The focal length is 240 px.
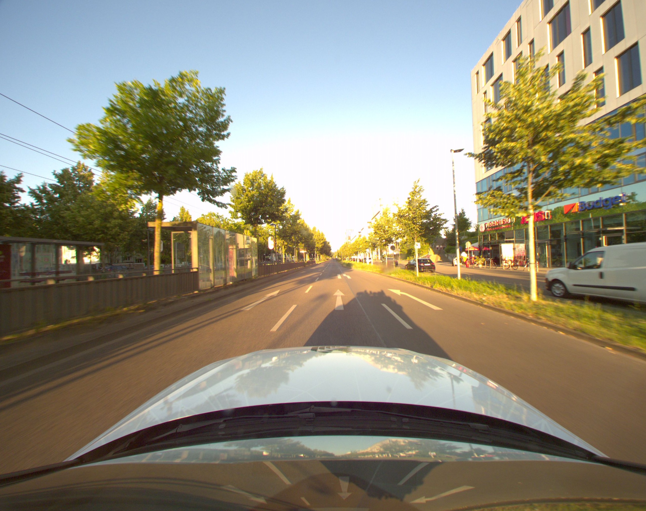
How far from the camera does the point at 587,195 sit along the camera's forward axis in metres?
18.0

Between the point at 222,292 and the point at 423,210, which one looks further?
the point at 423,210

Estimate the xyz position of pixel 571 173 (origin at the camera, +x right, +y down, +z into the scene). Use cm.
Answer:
(664, -218, 659)

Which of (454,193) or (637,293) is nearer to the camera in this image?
(637,293)

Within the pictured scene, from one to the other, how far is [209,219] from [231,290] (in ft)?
177

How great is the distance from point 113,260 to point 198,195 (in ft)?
221

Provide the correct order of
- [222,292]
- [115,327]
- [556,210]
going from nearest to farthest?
1. [115,327]
2. [222,292]
3. [556,210]

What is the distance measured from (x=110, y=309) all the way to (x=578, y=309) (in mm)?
10688

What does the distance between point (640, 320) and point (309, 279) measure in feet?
52.4

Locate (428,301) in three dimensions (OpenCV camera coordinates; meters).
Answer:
(3.65, 1.68, 8.75)

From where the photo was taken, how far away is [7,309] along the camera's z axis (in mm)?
3778

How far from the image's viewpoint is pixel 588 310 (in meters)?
5.74

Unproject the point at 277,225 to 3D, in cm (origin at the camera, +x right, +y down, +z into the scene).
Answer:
(-556, -311, 2684)

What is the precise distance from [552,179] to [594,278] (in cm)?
340

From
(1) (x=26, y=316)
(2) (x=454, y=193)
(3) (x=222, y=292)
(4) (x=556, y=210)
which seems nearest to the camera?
(1) (x=26, y=316)

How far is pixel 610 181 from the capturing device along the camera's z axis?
264 inches

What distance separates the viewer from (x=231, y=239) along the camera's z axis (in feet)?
41.7

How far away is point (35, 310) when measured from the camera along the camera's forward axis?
13.6 ft

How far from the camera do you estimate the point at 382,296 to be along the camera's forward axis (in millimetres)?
9773

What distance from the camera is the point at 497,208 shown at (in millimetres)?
8384

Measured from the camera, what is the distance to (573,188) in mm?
6684

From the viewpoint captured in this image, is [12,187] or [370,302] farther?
[12,187]

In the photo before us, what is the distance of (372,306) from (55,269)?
20.1 m
